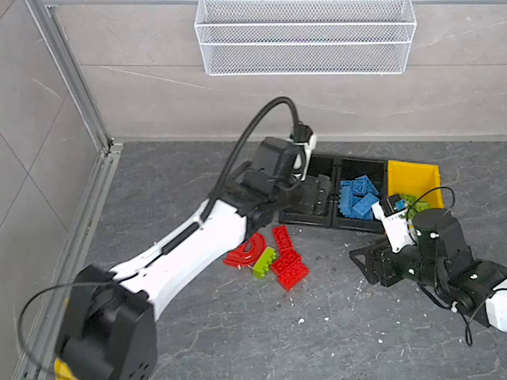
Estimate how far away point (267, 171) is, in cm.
65.9
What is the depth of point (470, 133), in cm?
126.8
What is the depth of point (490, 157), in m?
1.197
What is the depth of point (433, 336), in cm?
89.2
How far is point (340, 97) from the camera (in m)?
1.165
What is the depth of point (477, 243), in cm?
102.7
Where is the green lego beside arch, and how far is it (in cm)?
(267, 258), 97.1 cm
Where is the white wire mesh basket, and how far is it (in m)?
(264, 31), 0.919 m
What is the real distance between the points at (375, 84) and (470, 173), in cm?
34.1
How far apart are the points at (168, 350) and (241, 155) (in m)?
0.480
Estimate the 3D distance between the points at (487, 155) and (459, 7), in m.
0.418
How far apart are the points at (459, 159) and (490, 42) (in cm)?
30.7
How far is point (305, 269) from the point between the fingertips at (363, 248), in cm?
17.5
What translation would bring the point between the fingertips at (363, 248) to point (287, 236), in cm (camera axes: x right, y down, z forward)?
-14.9, -0.1, 17.3
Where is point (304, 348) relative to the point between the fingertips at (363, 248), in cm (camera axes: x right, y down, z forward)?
-11.3, 19.9, 2.2
